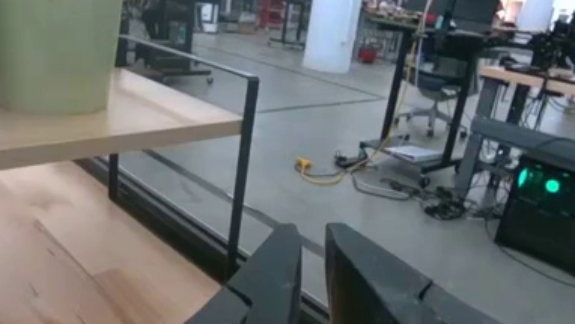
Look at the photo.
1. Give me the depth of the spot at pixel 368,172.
10.8 feet
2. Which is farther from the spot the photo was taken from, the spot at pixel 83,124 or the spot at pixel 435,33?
The spot at pixel 435,33
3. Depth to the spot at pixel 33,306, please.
1.1 feet
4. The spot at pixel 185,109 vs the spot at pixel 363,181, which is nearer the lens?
The spot at pixel 185,109
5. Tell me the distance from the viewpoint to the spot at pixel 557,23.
9.6 feet
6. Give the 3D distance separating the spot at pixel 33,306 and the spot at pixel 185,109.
0.6 feet
